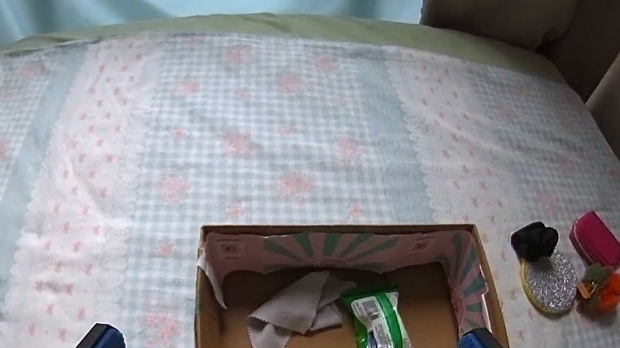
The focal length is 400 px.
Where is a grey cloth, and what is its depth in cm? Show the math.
Location: (286, 315)
Opposite edges: (250, 339), (354, 282)
Apparent size = √((354 - 250)² + (339 - 282)²) = 119 px
True size ≈ 14.2 cm
Distance = focal length · true size / apparent size = 400 · 14.2 / 119 = 47.7 cm
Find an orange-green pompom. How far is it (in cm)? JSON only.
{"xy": [604, 291], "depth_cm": 45.2}
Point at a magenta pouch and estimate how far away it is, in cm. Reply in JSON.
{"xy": [595, 238], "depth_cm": 50.6}
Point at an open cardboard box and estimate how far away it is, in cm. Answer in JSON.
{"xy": [483, 299], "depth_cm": 40.0}
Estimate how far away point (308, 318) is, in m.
0.441
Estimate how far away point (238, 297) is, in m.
0.457
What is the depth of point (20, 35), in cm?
89.6
